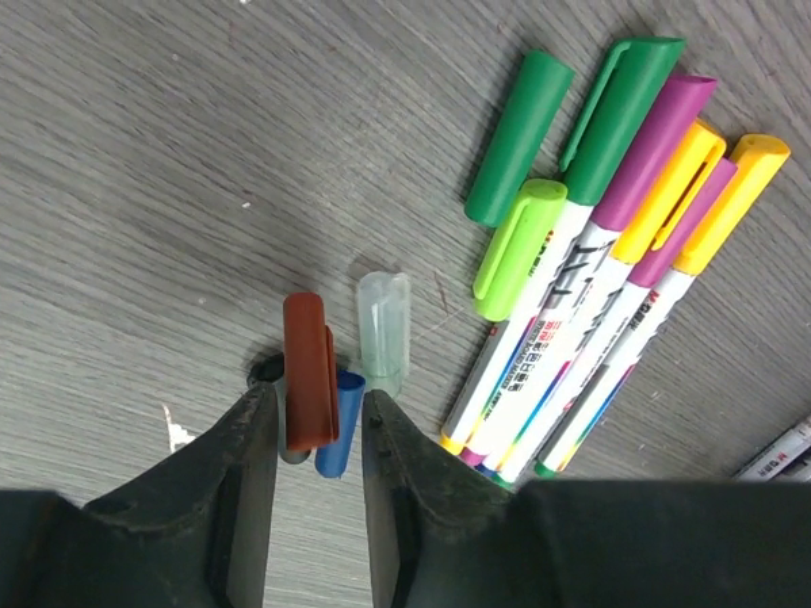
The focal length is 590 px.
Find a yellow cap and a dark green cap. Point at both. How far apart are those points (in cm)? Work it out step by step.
Yellow cap: at (699, 152), depth ≈ 15.0 cm
Dark green cap: at (643, 57), depth ≈ 13.3 cm
Offset in the image plane ≈ 2.9 cm
Depth offset = 15.0 - 13.3 = 1.7 cm
Total distance = √(offset in the image plane² + depth offset²) = √(2.9² + 1.7²) = 3.4 cm
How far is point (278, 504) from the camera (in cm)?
22.2
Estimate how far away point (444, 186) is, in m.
0.15
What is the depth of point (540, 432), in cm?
21.3
